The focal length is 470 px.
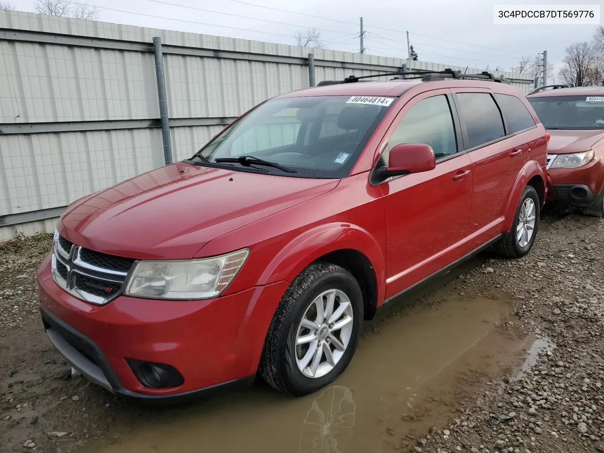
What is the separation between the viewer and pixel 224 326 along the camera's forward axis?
2.19 meters

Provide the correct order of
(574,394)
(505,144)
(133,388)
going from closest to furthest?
(133,388), (574,394), (505,144)

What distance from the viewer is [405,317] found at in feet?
12.0

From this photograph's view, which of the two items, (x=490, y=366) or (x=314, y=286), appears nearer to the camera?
(x=314, y=286)

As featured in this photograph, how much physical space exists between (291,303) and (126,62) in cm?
539

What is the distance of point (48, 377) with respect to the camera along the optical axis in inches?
117

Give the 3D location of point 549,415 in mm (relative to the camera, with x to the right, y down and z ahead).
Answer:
(1309, 995, 2473)

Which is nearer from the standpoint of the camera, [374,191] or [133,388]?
[133,388]

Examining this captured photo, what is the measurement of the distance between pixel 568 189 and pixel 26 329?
20.6 ft

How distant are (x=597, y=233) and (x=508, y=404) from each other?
407 cm

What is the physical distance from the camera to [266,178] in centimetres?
287

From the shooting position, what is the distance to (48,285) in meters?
2.60

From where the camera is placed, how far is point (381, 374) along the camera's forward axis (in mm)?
2910

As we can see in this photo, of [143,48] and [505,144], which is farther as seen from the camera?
[143,48]

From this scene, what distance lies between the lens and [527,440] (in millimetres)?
2299

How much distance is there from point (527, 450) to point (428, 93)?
2.44 metres

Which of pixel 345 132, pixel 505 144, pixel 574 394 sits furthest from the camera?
pixel 505 144

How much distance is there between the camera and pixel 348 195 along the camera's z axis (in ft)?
9.00

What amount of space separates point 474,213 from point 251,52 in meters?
5.32

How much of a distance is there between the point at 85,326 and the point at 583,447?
2.45 m

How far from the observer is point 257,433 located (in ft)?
7.98

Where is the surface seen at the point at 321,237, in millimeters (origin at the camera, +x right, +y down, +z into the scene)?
(106, 57, 2525)

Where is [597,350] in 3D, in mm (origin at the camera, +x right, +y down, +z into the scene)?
(1944, 819, 3086)
